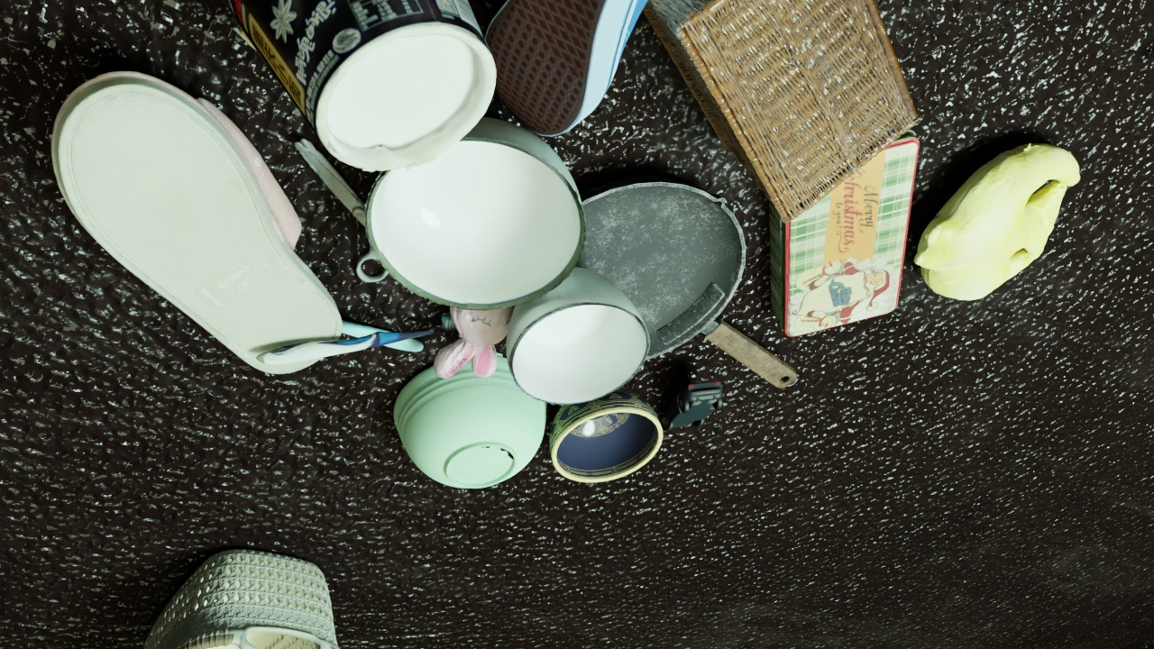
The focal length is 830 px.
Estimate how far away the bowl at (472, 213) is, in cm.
60.0
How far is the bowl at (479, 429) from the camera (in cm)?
79.0
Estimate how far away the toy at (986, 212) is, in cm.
75.8
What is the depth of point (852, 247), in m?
0.709
